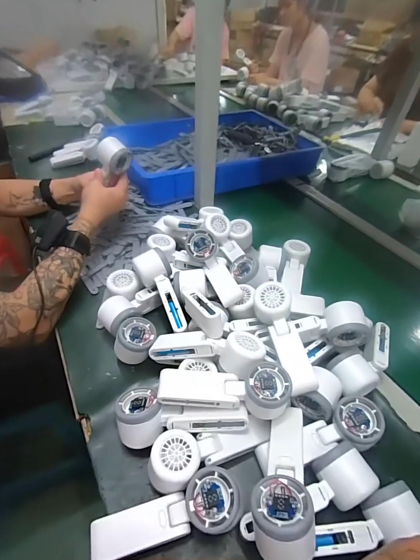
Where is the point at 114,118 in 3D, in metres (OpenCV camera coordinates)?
(-0.417, -0.707, 1.317)

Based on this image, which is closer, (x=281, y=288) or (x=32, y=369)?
(x=281, y=288)

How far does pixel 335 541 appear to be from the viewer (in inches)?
12.29

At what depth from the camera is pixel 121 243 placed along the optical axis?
2.172ft

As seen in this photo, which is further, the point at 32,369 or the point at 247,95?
the point at 247,95

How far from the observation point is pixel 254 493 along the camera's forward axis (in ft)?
0.97

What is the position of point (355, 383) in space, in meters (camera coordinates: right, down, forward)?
(0.206, 0.147, 0.426)

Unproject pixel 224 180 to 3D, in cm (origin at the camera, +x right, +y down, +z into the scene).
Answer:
(4.1, -28.4, 85.7)

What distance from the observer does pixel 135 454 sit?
38.7 cm

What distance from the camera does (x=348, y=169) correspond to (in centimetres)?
97.7

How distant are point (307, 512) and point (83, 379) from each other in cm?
33.5

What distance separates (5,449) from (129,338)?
902mm

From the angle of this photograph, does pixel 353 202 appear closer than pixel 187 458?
No

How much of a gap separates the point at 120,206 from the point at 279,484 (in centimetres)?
54.0

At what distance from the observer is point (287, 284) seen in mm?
575

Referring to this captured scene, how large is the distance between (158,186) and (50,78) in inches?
54.12

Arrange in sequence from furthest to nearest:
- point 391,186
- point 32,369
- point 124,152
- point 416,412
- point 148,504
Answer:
point 391,186
point 32,369
point 124,152
point 416,412
point 148,504

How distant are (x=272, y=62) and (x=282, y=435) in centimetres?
223.6

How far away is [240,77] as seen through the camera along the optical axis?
5.766 feet

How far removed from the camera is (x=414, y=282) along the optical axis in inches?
28.54

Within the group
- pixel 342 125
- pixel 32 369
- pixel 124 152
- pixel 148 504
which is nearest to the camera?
pixel 148 504

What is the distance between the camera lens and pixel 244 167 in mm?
869

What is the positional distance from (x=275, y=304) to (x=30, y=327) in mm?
380
